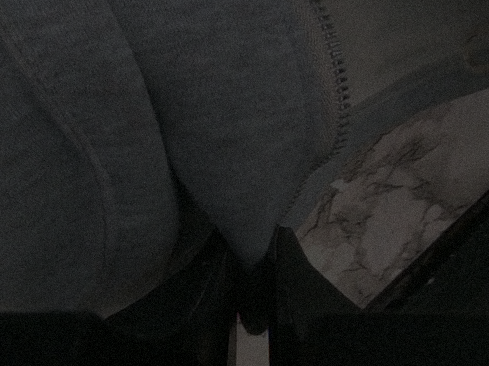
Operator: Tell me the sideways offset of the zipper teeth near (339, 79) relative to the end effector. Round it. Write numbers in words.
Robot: right one inch
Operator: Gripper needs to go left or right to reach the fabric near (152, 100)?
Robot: left
